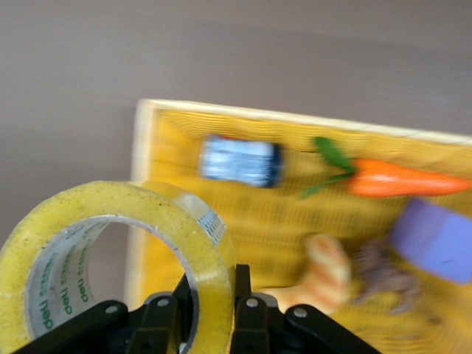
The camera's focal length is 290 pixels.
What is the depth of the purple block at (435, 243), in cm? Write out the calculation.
True span ≈ 6.5 cm
Edge pixels: (425, 270), (449, 209)
Apparent span = √((449 − 425)² + (270 − 209)²) = 66 px
Distance from the camera = focal length × true span ÷ apparent span = 290 × 6.5 ÷ 66 = 28.6 cm
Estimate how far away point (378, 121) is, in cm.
31.8
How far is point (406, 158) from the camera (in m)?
0.300
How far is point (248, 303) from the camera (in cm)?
11.7
